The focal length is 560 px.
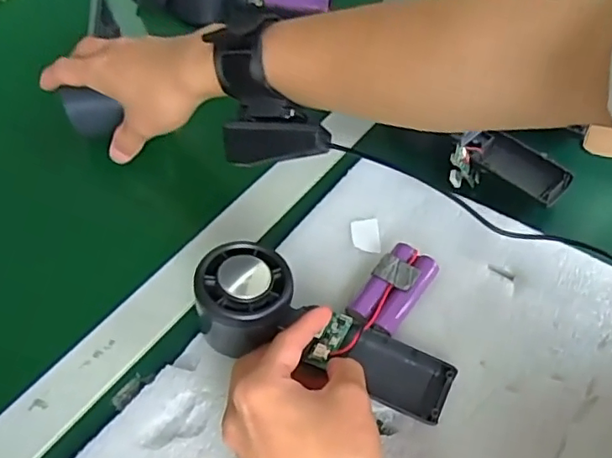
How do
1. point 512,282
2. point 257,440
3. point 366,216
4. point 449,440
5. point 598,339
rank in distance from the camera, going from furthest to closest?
point 366,216
point 512,282
point 598,339
point 449,440
point 257,440

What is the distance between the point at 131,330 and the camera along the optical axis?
0.397 metres

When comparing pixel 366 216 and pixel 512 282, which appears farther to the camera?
pixel 366 216

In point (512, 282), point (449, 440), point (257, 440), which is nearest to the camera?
point (257, 440)

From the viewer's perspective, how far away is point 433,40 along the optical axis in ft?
1.088

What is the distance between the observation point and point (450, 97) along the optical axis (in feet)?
1.125

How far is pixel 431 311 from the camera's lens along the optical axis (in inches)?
14.62

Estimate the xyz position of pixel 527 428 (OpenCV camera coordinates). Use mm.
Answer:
(135, 121, 311)

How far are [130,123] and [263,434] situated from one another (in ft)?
0.911

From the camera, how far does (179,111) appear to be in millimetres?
429

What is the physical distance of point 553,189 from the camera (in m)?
0.430

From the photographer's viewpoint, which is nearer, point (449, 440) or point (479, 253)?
point (449, 440)

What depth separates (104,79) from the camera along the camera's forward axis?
45.1cm

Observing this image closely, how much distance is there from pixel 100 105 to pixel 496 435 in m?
0.395

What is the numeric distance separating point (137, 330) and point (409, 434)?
19.6cm

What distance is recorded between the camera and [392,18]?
0.348 metres

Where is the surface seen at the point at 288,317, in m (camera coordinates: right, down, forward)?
(-0.008, 0.056, 0.346)

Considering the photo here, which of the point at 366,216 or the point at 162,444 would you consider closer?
the point at 162,444

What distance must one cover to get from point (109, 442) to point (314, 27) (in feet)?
0.913

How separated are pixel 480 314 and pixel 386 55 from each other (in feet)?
0.573

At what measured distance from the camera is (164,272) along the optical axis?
16.77 inches

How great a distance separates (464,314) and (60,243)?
0.468 m

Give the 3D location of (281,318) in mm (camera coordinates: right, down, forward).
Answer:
(-12, 55, 341)
